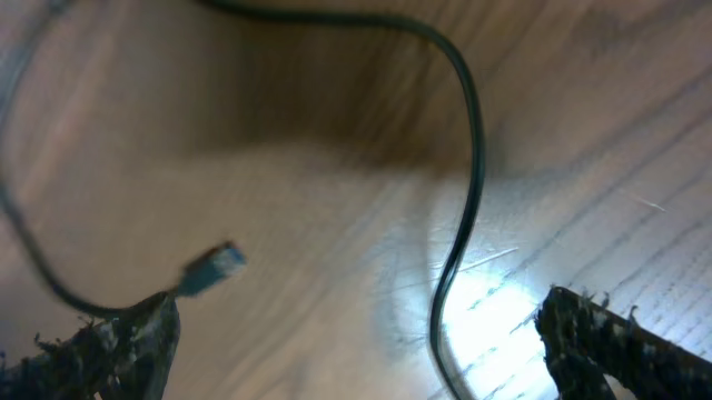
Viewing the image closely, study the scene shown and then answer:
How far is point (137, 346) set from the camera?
0.253 ft

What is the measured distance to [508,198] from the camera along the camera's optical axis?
16.7 cm

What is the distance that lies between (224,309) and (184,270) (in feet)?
0.108

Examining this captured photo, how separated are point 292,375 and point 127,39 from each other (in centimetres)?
20.8

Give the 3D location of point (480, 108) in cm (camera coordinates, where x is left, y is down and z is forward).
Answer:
(-5.8, -4.1, 16.3)

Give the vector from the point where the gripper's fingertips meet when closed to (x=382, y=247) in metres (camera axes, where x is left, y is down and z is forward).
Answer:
(-0.015, -0.010, 0.089)

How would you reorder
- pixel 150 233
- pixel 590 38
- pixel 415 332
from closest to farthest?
pixel 590 38 → pixel 415 332 → pixel 150 233

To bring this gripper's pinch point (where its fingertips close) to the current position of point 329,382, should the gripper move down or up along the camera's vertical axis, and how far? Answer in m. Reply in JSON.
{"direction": "down", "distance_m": 0.069}

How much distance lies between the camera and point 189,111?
0.193m

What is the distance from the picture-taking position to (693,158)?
0.150 meters

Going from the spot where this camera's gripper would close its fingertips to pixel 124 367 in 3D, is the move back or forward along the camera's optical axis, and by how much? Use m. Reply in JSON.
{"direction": "back", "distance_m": 0.020}

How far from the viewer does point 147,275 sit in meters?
0.216

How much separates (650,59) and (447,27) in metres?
0.083

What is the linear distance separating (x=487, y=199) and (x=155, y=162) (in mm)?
179

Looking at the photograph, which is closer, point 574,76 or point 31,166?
point 574,76

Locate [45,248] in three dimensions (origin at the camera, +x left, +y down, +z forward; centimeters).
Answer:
(19.7, 3.2, 22.9)

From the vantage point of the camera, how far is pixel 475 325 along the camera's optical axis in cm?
18.0

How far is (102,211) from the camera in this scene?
215 millimetres

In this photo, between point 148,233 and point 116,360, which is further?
point 148,233

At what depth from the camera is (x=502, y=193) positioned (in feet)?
0.549

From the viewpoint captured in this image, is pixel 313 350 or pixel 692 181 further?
pixel 313 350

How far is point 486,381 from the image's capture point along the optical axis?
18.4 centimetres

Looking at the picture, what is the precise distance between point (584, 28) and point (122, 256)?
10.57 inches

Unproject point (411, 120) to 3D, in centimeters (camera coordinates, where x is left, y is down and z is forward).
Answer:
(-2.7, -3.7, 17.0)

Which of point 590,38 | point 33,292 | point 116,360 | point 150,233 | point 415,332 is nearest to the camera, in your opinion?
point 116,360

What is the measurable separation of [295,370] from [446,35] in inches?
7.60

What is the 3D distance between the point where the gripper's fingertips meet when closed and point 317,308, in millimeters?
107
